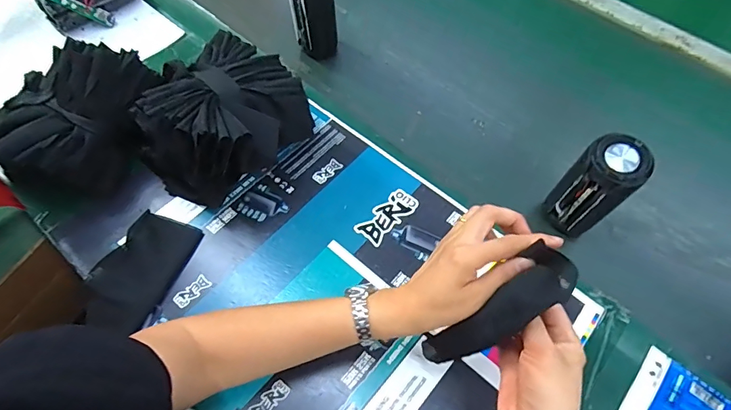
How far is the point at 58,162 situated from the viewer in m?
0.479

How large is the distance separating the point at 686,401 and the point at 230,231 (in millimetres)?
537

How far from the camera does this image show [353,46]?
0.707 meters

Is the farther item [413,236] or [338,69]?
[338,69]

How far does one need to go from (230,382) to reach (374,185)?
290 mm

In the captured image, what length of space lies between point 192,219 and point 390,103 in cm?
33.2

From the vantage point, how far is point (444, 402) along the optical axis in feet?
1.424

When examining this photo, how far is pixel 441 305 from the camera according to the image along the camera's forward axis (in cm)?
38.1

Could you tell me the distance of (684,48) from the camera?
71.9 centimetres

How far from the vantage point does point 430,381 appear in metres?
0.444

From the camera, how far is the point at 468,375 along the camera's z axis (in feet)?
1.467

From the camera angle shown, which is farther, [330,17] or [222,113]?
[330,17]

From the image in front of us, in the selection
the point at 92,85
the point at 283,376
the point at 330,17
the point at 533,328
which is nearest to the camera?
the point at 533,328

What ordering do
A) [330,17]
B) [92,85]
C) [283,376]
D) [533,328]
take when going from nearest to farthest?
[533,328], [283,376], [92,85], [330,17]

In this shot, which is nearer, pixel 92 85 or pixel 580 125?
pixel 92 85

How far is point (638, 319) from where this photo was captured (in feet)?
1.616

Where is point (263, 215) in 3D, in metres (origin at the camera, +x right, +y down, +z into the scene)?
(-0.131, 0.013, 0.537)

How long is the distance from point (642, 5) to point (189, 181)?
110.5 centimetres

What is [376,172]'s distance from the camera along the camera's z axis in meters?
0.571

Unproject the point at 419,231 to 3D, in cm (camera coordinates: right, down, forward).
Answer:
(6.7, 3.4, 53.2)

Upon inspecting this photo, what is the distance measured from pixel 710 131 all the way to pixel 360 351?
578 mm

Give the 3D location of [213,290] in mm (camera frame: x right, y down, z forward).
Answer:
(-175, 98, 485)
